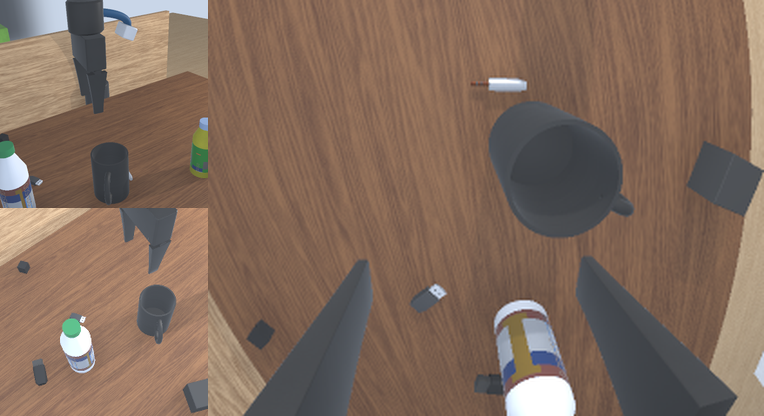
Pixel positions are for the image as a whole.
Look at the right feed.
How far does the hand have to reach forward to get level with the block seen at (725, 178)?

Around 13.0 cm.

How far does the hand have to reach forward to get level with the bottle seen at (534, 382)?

Around 7.4 cm.

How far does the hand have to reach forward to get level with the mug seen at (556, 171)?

Around 17.4 cm.

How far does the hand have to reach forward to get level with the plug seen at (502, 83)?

Around 16.8 cm.

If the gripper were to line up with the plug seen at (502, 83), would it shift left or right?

Right.

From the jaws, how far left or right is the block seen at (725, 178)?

Right by 22.3 cm.

